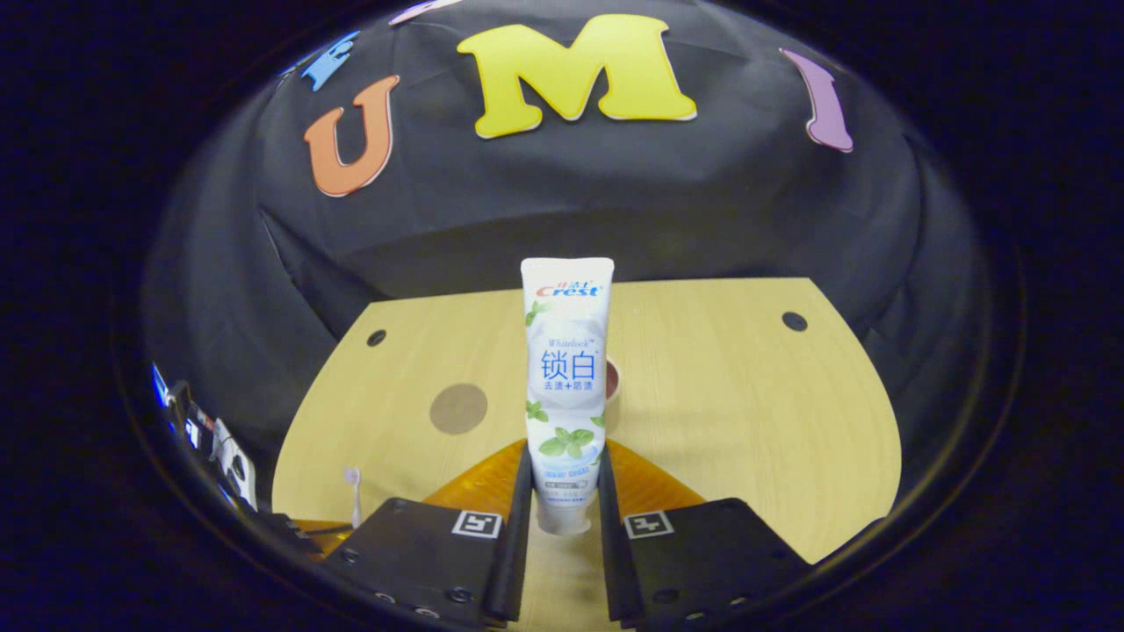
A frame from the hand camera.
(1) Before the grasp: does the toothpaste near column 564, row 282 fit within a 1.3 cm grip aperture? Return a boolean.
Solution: false
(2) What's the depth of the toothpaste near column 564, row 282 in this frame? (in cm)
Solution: 10.8 cm
